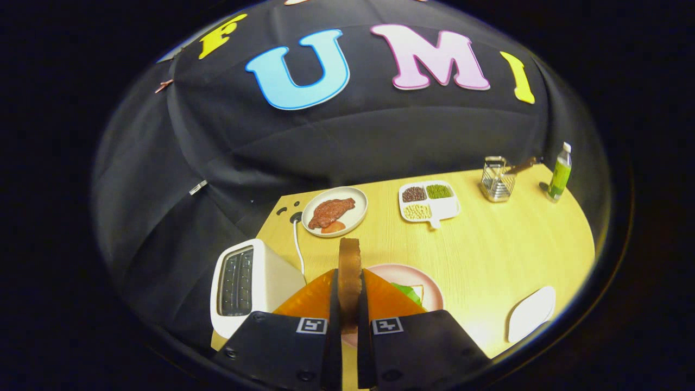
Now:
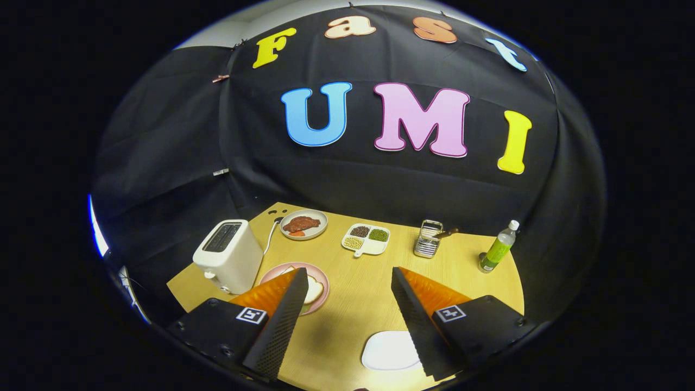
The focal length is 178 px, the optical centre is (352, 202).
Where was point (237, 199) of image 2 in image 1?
[230, 212]
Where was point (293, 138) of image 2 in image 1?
[278, 105]
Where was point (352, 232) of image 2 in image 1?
[405, 199]
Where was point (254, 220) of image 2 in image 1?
[263, 230]
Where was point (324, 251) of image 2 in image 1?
[386, 237]
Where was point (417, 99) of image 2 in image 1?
[424, 37]
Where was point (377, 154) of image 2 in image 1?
[398, 96]
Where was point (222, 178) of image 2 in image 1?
[203, 194]
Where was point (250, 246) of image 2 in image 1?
[280, 271]
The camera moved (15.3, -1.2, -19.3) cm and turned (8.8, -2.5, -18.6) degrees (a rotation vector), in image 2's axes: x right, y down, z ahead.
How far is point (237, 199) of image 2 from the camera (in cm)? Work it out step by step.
Match in image 1: (230, 212)
Lens distortion: too large to triangulate
Depth by eye ≈ 98.7 cm
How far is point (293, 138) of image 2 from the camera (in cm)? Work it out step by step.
Match in image 1: (278, 105)
Lens distortion: too large to triangulate
Depth by eye ≈ 71.3 cm
